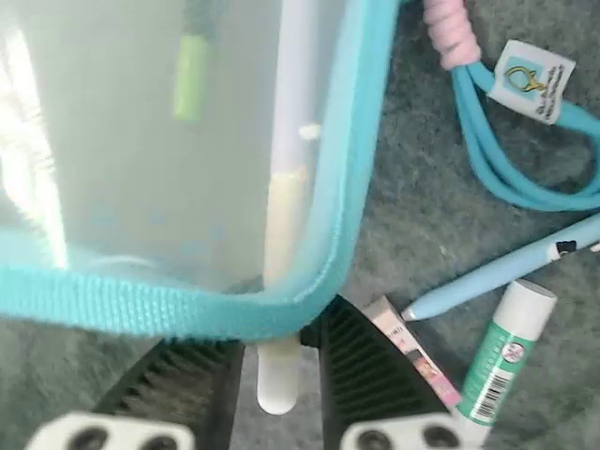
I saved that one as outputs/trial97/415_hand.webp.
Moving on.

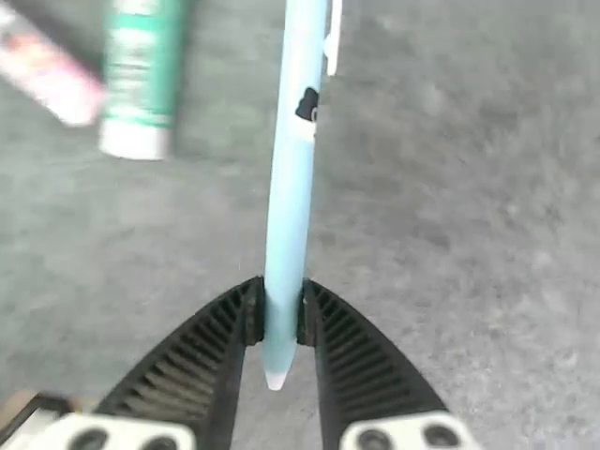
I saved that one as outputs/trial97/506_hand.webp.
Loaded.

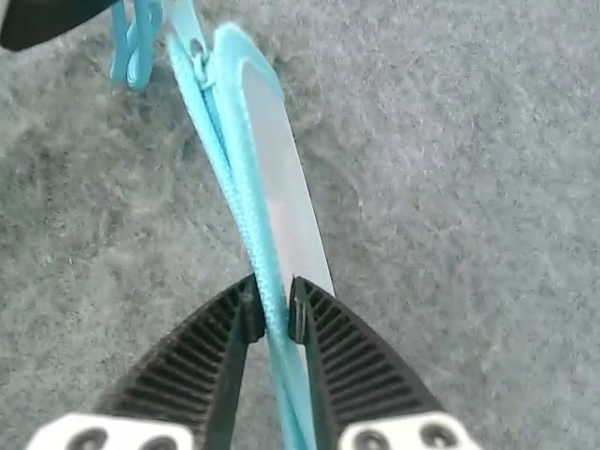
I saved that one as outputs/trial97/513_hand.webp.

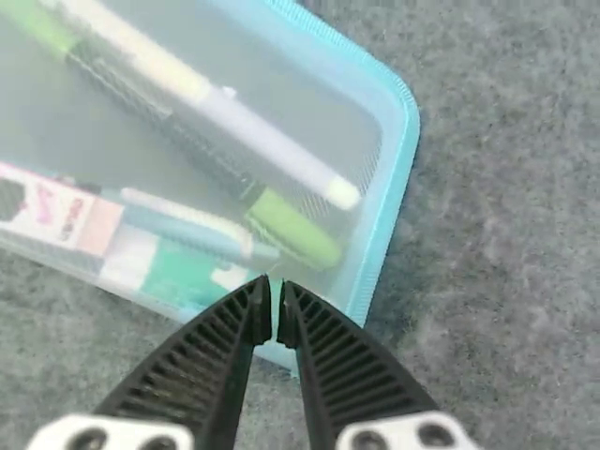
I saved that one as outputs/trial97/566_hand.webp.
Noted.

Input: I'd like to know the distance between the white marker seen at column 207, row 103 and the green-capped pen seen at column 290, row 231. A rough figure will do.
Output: 6 cm.
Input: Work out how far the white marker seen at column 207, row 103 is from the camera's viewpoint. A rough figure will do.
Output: 17 cm.
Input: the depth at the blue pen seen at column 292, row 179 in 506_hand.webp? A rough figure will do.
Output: 11 cm.
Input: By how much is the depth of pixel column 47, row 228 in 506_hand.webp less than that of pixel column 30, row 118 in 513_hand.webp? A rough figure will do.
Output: 3 cm.
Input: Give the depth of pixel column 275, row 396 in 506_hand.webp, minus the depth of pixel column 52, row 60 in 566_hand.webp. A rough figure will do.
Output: 4 cm.
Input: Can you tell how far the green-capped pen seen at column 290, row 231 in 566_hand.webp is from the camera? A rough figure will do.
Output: 17 cm.
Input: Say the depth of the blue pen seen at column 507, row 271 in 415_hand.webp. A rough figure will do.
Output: 20 cm.
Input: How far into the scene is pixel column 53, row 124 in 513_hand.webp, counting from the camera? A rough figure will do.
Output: 21 cm.
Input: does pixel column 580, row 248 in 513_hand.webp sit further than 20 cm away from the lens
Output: Yes.
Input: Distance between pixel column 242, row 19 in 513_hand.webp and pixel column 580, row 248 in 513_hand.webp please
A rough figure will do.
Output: 27 cm.
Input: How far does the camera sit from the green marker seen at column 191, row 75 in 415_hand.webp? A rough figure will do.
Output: 18 cm.
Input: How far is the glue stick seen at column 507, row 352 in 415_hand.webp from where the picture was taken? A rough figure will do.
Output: 20 cm.
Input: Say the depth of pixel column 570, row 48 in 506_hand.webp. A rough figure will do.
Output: 17 cm.
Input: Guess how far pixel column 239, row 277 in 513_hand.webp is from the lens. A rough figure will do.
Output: 23 cm.
